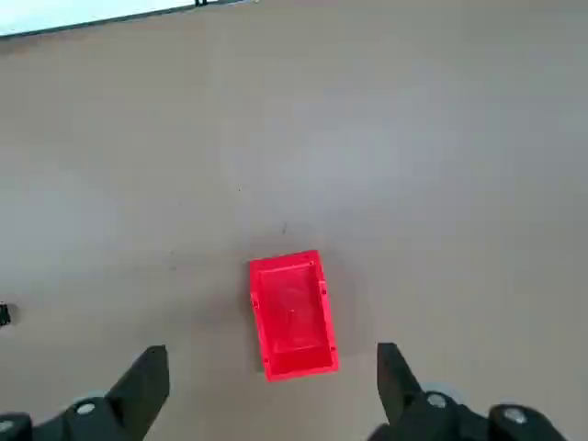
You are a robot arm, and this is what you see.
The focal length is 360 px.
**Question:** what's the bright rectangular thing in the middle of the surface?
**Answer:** It looks like a small, shallow plastic tray or open box.

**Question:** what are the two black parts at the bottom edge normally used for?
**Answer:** They're gripper fingers, used for grasping and holding objects.

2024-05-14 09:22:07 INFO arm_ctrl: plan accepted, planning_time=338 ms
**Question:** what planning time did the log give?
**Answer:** 338 ms

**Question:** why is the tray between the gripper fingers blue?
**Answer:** It's not blue, it's red.

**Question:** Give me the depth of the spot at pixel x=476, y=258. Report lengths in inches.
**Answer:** ~23 inches

